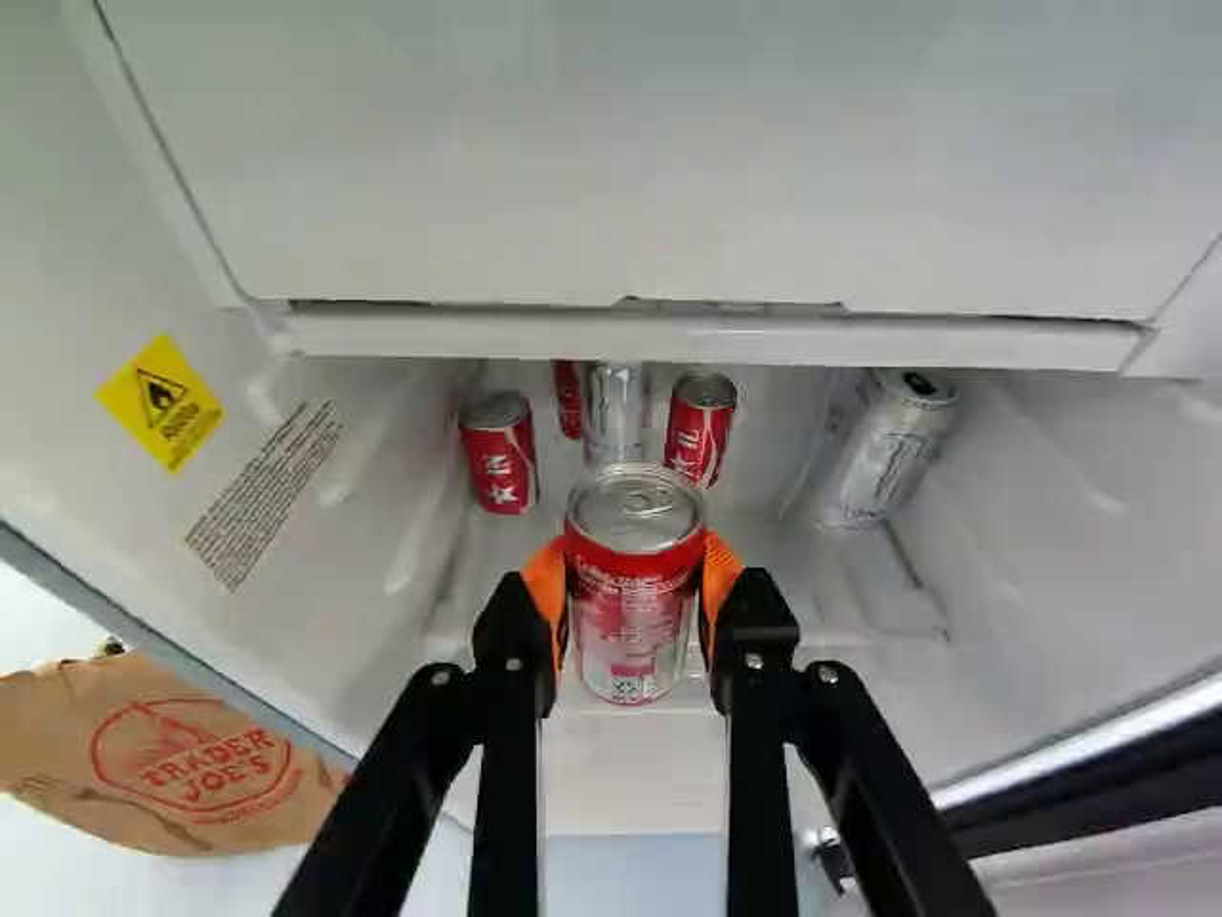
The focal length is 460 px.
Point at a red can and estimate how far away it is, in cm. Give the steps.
Location: (701, 400)
Endpoints: (669, 421), (727, 435)
Span in the image = √((727 − 669)² + (435 − 421)²) = 60 px
True span ≈ 5.2 cm
Depth = focal length × true span ÷ span in the image = 460 × 5.2 ÷ 60 = 39.9 cm
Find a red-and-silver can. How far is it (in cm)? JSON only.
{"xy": [634, 520], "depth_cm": 17.2}
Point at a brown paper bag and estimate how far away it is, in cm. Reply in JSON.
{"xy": [125, 753], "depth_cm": 39.8}
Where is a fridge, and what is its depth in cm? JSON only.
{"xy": [294, 549], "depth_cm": 19.5}
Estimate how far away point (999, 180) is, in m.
0.129
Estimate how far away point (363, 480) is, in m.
0.244
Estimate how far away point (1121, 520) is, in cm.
22.6
